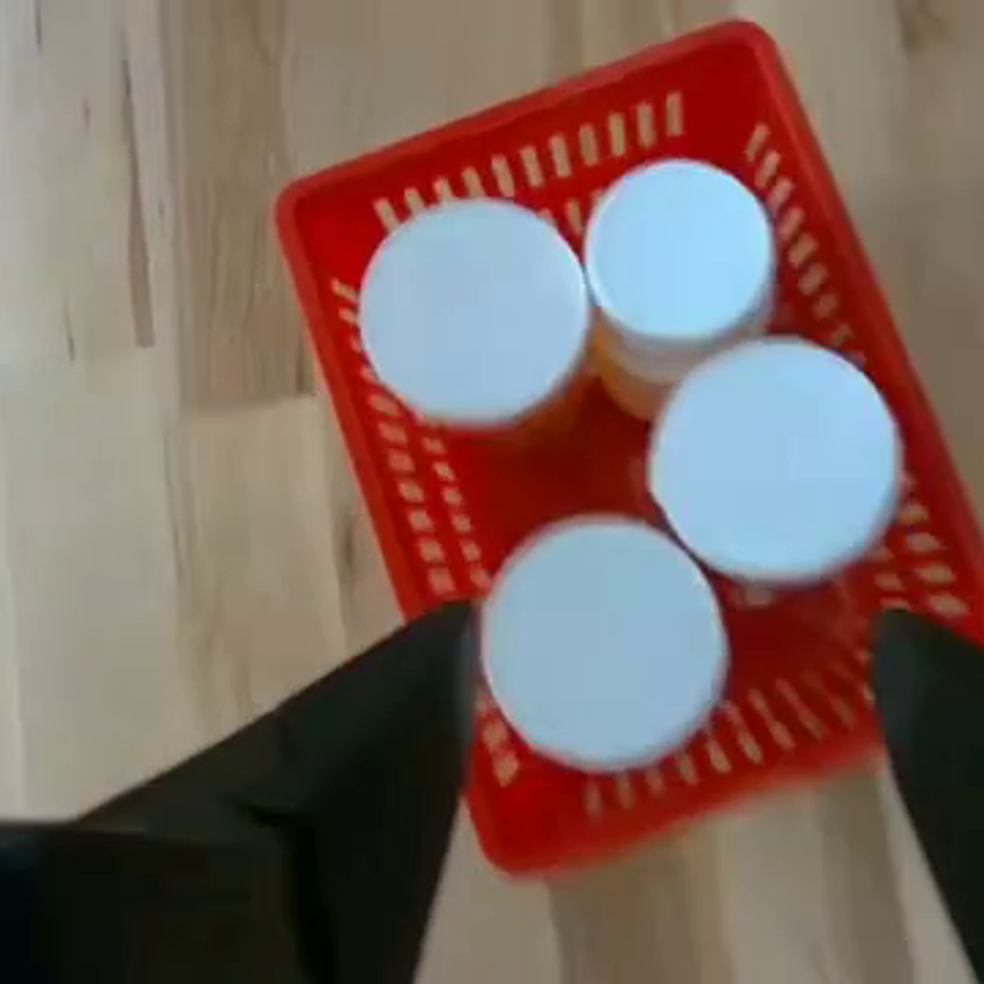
Would you say the red basket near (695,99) is less than 9 cm from the gripper's fingertips?
no
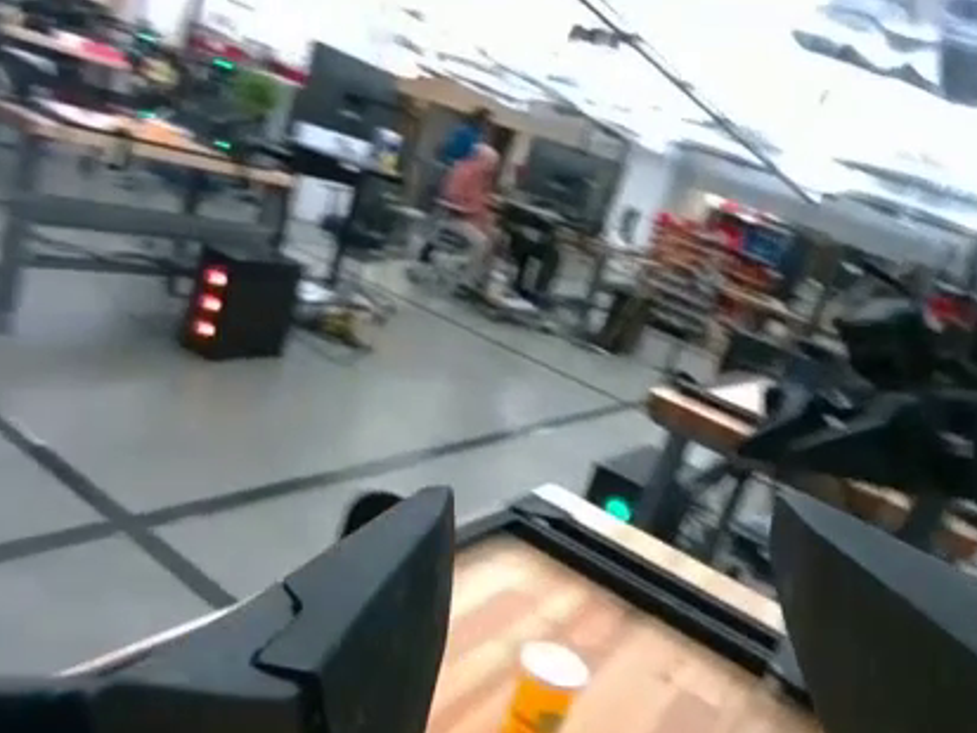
Would you say the white cap near (552,663) is less than 62 cm from the gripper's fingertips?
yes
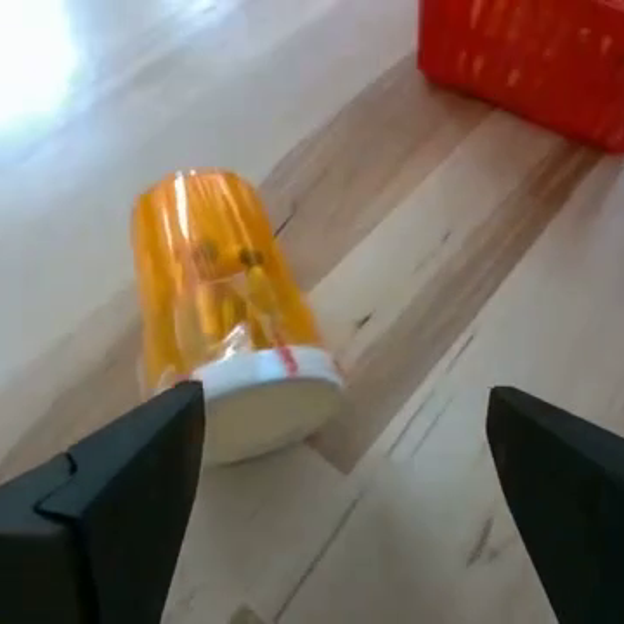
Would you say the orange pill bottle is less than 8 cm from the gripper's fingertips?
yes
